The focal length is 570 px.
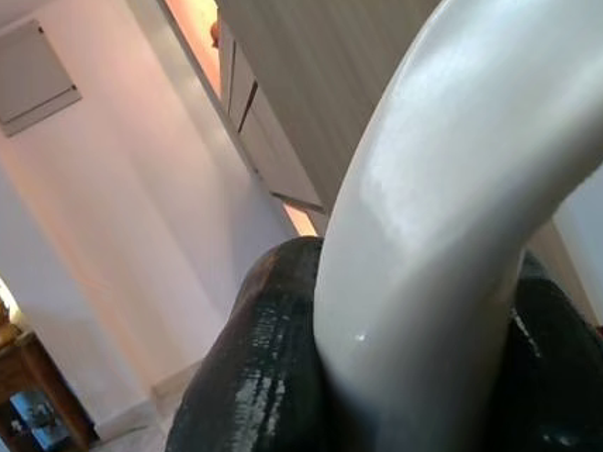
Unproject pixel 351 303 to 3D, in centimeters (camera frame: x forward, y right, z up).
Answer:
(5.9, 0.5, -0.8)

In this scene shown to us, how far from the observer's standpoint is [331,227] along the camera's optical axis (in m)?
0.064

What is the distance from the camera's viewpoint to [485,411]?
0.204 feet

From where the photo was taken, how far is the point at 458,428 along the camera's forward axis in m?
0.062

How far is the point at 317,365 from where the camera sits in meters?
0.062

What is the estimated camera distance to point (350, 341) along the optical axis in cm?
5.9

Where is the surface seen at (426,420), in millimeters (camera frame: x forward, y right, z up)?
(61, 13, -21)

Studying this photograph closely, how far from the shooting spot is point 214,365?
0.199ft

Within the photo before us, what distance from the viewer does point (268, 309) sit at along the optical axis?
0.211 feet

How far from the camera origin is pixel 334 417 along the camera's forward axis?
6.3 cm

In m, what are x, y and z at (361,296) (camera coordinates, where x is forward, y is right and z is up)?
(0.058, 0.006, -0.007)

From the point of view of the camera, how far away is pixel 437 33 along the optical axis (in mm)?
63

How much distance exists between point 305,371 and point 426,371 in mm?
12
